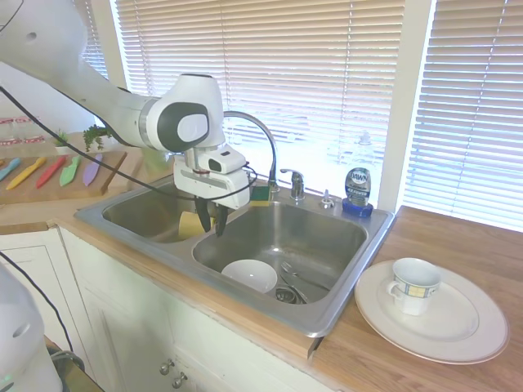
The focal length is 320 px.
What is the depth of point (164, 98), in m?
0.54
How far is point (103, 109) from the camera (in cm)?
53.9
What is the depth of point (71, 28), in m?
0.36
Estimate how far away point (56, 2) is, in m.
0.34
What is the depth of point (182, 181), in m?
0.73
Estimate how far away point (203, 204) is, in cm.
73.5
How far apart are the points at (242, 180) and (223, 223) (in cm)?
12.3
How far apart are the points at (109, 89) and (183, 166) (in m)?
0.22
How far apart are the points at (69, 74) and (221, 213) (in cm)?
37.8
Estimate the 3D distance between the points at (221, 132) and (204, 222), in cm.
23.0
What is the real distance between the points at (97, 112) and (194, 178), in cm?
22.9
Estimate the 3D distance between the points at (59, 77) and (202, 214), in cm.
41.2
